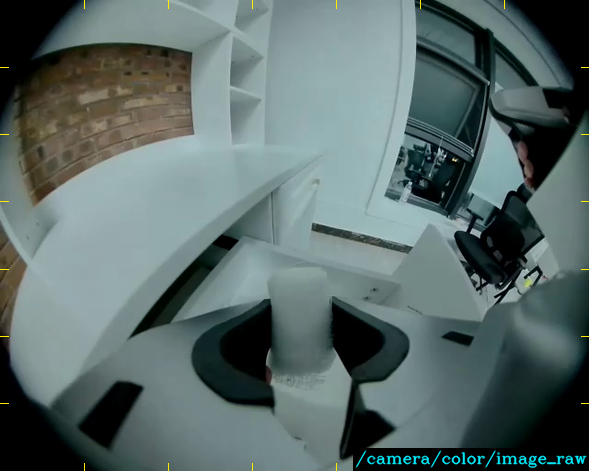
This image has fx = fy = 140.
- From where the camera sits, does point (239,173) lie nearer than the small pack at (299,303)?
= no
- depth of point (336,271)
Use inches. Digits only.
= 8.8
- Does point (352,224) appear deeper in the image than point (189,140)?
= yes
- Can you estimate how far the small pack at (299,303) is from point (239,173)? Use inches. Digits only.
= 7.4
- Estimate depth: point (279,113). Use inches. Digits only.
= 30.1
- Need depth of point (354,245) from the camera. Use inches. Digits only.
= 44.8
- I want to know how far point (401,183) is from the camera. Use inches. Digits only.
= 41.8
